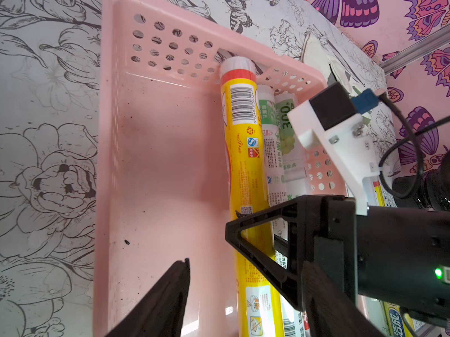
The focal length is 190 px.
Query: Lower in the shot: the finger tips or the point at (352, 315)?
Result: In the shot, the point at (352, 315) appears lower than the finger tips.
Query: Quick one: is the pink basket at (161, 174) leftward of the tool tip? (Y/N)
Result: Y
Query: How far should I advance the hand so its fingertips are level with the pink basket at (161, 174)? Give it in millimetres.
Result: Something like 114 millimetres.
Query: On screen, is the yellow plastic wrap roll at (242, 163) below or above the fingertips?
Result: In the image, the yellow plastic wrap roll at (242, 163) is above the fingertips.
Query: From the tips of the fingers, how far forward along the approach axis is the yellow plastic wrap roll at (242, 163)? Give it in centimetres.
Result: 9.4 centimetres or so.
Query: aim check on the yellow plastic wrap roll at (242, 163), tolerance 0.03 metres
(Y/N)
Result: Y
